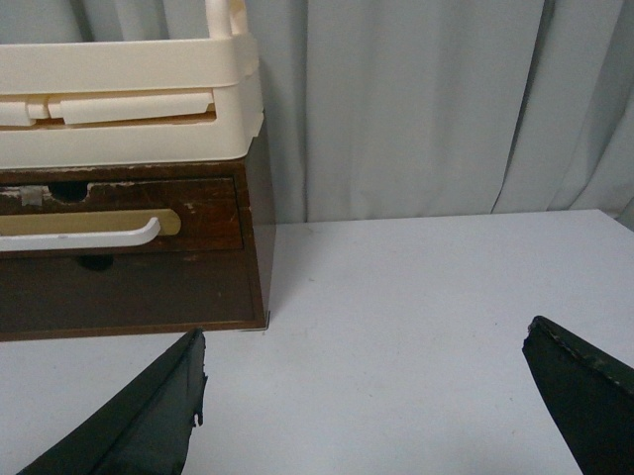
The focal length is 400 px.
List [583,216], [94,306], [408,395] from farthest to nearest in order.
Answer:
[583,216] → [94,306] → [408,395]

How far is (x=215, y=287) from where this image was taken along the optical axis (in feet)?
1.476

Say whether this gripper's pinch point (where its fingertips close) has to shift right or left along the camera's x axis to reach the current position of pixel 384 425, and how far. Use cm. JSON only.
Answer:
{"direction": "right", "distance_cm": 5.7}

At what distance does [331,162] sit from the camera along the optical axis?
2.168ft

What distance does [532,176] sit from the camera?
27.20 inches

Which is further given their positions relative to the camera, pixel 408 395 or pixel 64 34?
pixel 64 34

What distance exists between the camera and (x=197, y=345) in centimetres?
9.4

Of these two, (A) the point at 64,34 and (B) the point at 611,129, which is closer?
(A) the point at 64,34

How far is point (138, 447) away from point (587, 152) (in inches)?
31.70

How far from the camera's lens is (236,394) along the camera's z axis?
16.21 inches

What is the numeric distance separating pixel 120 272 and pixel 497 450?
0.417m

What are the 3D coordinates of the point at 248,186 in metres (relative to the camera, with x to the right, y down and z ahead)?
(-0.069, -0.056, 0.395)

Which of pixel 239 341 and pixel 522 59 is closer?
pixel 239 341

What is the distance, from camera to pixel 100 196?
38.2cm

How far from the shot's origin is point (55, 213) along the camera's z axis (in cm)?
38.7

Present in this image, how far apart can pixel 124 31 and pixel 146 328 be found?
0.400 metres

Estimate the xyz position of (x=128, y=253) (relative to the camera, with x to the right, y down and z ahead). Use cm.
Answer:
(-20.2, 1.2, 41.8)

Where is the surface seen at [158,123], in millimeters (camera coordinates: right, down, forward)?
(-145, -109, 360)

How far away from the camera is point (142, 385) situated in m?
0.077

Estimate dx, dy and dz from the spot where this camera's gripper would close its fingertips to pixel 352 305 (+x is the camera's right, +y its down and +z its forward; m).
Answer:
(0.039, 0.062, 0.431)

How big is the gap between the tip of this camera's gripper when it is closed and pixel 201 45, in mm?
315

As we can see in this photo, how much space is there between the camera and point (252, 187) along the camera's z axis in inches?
16.45

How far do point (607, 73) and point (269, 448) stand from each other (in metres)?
0.701

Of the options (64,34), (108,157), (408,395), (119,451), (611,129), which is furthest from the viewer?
(611,129)

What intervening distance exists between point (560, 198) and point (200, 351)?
798 mm

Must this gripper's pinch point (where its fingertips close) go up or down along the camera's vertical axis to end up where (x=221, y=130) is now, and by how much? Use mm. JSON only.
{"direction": "up", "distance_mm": 127}

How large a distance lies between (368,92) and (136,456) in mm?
598
